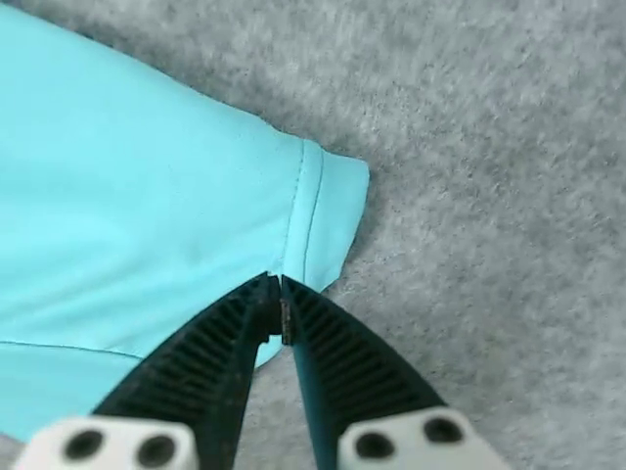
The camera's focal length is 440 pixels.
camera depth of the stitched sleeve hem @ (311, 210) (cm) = 17
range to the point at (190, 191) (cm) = 17
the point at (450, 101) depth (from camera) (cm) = 16
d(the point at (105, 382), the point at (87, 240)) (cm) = 7
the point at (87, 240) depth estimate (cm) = 17
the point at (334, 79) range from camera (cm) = 15
